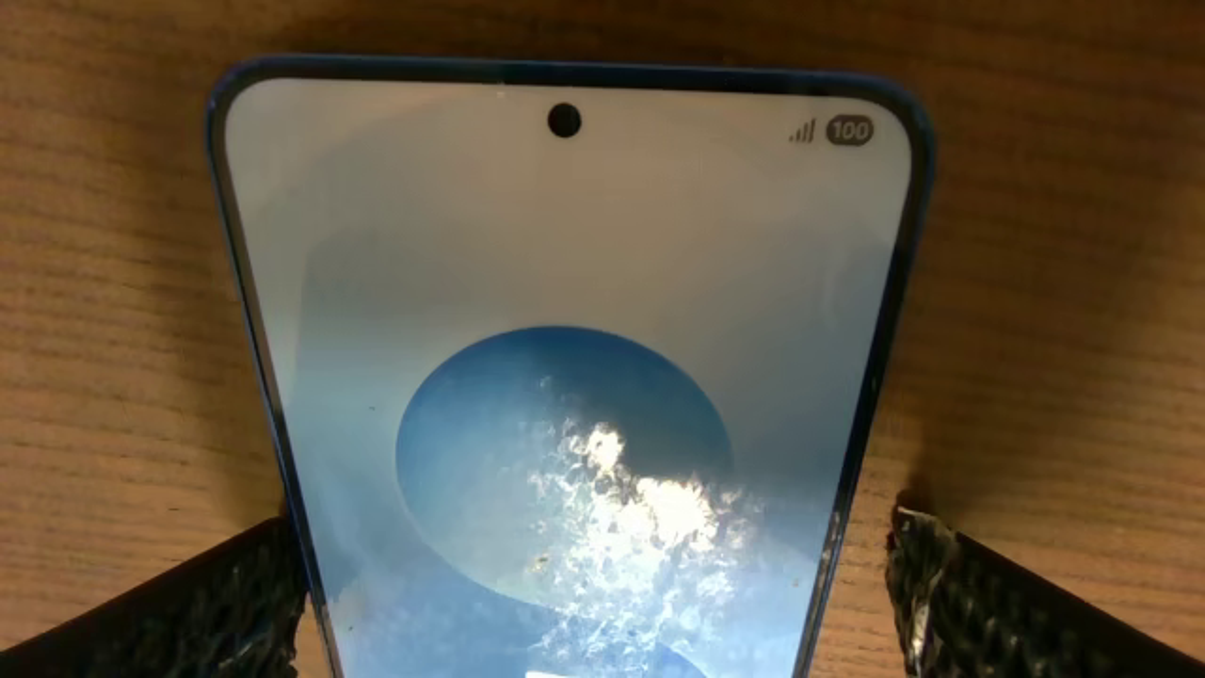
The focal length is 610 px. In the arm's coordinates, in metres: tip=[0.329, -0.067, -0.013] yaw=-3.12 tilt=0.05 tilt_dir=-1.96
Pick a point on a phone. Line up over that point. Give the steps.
Phone: pixel (575, 253)
Spot straight below the gripper: (601, 556)
Gap right in the image ≈ -0.003 m
Gap up in the image ≈ 0.051 m
Image right, in the arm's axes = (cos(yaw), sin(yaw)) = (cos(-3.12), sin(-3.12)) = (-1.000, -0.022)
Image up, in the arm's axes = (-sin(yaw), cos(yaw)) = (0.022, -1.000)
Move = gap right × image right + gap up × image up = -0.003 × (-1.000, -0.022) + 0.051 × (0.022, -1.000) = (0.004, -0.051) m
New position = tip + move = (0.329, -0.067) + (0.004, -0.051) = (0.333, -0.118) m
Distance to move = √(0.004² + (-0.051)²) = 0.051 m
Lined up to begin with (within 0.02 m)? 0.051 ≥ 0.02, so no
